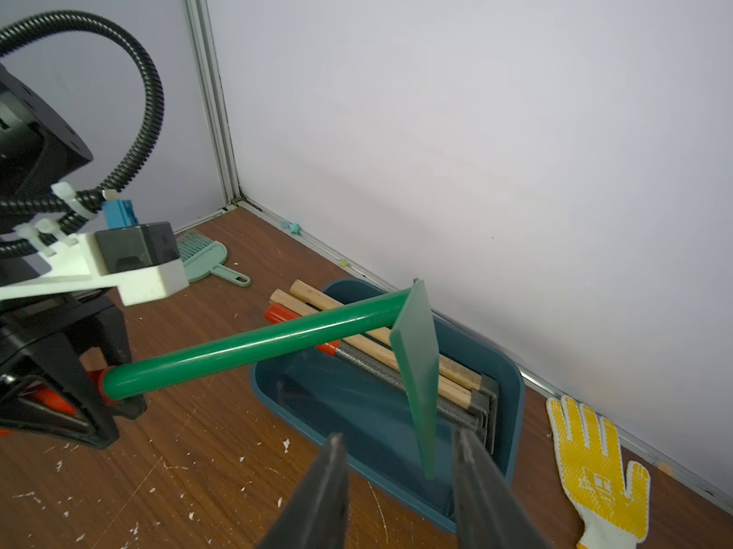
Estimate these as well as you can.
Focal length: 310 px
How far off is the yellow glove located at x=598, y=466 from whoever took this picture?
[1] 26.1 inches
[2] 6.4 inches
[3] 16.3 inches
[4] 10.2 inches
3

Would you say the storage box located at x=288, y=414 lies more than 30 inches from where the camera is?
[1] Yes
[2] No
2

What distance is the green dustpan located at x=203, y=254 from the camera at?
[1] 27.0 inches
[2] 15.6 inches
1

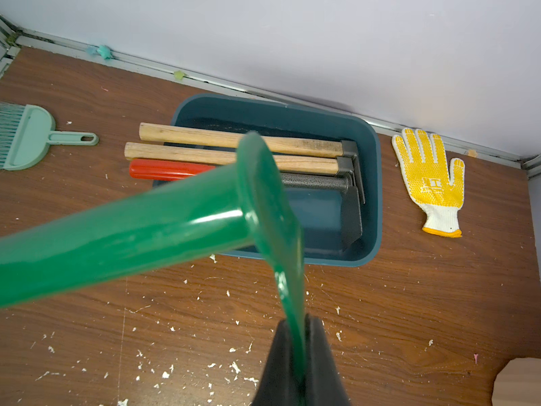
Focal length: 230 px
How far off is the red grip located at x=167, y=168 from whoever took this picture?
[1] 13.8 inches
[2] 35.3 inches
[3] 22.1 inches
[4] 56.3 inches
1

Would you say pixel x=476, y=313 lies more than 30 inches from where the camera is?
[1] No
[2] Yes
1

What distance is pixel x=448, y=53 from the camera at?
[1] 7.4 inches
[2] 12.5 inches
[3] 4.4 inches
2

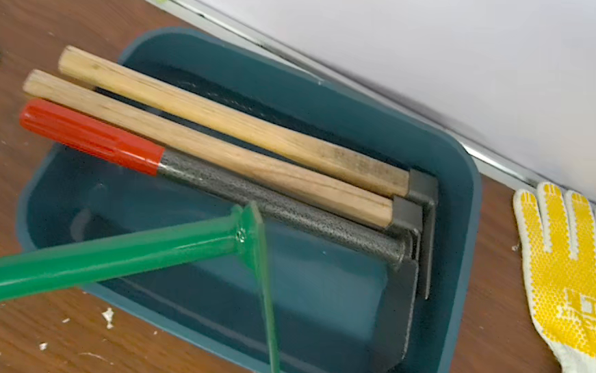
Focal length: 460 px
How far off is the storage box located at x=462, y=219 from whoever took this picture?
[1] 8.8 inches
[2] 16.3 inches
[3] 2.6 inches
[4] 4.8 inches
2

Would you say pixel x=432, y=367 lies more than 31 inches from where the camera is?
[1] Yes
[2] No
2

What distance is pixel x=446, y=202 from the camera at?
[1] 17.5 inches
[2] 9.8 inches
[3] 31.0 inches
1

